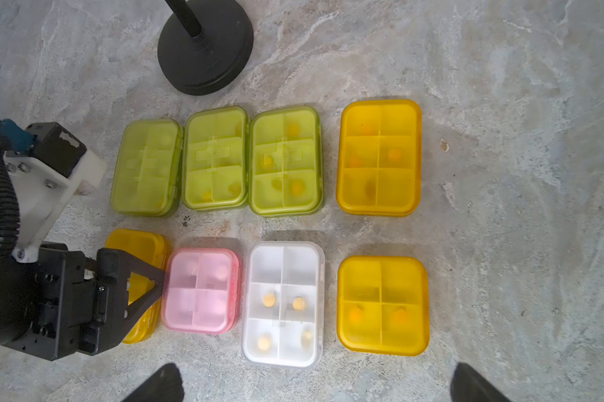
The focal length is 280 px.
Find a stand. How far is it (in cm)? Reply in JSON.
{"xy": [206, 43], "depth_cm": 31.3}
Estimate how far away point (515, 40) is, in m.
0.26
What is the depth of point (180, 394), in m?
0.09
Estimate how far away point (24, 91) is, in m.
0.39
